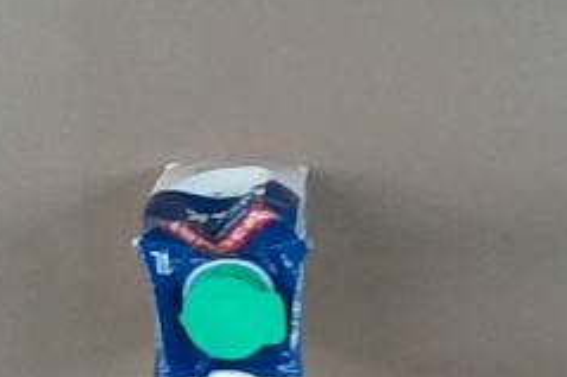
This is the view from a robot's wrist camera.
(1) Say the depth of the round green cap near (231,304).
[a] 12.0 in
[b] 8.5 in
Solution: [a]
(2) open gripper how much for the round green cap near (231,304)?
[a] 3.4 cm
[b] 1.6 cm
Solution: [a]
